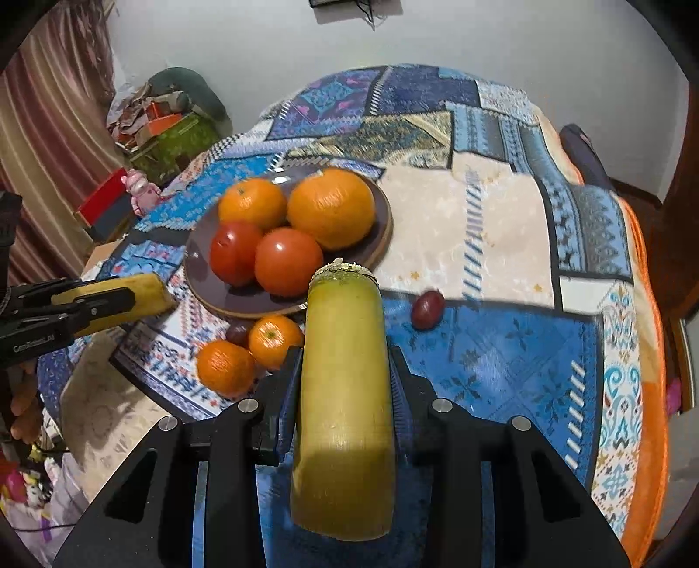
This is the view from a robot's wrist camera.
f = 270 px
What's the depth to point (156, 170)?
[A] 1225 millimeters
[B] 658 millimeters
[A]
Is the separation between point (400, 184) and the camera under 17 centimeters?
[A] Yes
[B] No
[B]
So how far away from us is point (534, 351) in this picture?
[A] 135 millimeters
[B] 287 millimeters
[A]
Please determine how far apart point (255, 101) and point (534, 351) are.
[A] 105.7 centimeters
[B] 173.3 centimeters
[B]
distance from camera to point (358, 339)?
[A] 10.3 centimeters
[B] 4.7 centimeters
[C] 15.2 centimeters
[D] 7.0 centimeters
[A]
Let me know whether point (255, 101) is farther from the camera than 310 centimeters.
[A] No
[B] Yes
[A]
